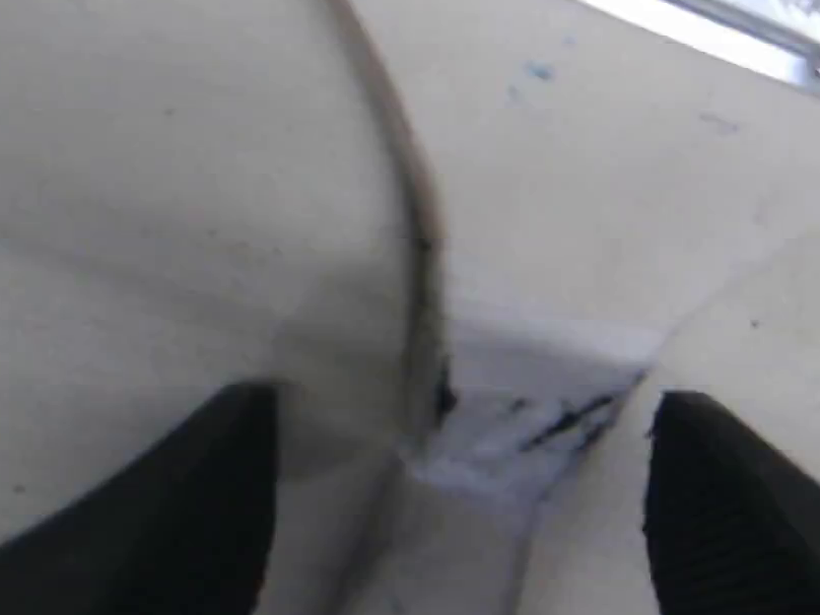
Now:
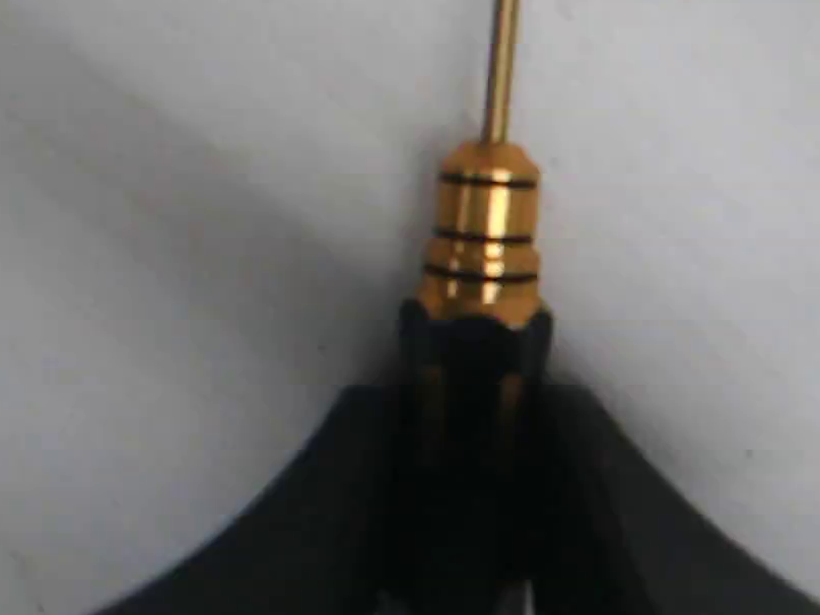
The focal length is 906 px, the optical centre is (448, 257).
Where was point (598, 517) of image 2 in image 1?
on the gripper
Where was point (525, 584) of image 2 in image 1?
on the gripper
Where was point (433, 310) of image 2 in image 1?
moved
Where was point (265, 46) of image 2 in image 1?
out of view
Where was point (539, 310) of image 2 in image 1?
moved
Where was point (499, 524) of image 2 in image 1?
on the gripper
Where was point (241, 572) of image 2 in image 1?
on the gripper
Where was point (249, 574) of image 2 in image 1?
on the gripper
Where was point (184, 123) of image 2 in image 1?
out of view
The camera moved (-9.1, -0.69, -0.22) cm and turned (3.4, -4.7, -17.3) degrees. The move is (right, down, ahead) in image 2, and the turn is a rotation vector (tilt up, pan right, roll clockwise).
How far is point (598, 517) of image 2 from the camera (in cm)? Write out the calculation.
Same point in image 1: it moves with the camera, so can't triangulate
Estimated depth ≈ 8.3 cm
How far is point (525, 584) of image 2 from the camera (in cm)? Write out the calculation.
Same point in image 1: it moves with the camera, so can't triangulate
Estimated depth ≈ 7.1 cm
